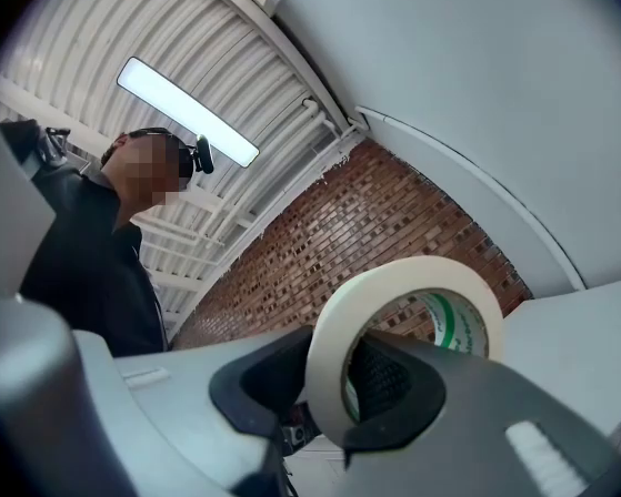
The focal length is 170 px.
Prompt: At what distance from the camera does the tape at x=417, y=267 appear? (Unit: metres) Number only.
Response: 0.08

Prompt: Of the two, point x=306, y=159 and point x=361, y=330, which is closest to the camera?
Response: point x=361, y=330

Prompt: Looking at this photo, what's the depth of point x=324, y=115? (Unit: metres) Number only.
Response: 1.26

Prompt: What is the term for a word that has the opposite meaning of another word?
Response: Antonym

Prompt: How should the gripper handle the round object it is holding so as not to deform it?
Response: It should hold the ring with gentle, even pressure so that it is neither crushed nor dropped.

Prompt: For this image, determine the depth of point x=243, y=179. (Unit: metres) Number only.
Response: 1.48

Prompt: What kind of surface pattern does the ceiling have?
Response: Parallel ridges, like corrugated panels

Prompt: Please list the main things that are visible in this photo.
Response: Gripper, tape roll, person, light, walls, ceiling

